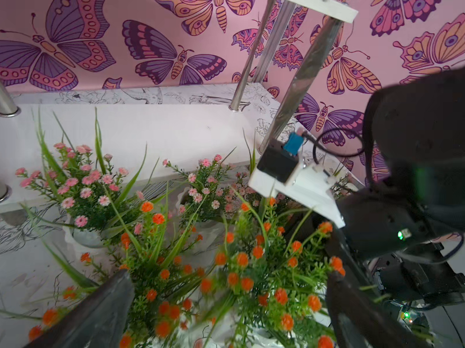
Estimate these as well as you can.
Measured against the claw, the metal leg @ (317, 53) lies right.
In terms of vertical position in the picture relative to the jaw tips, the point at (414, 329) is further down.
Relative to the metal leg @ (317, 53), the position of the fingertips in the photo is lower.
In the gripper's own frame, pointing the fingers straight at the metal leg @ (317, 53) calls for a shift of 6 inches to the right and 4 inches up.
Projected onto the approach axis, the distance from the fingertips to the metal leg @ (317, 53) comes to 12 inches.
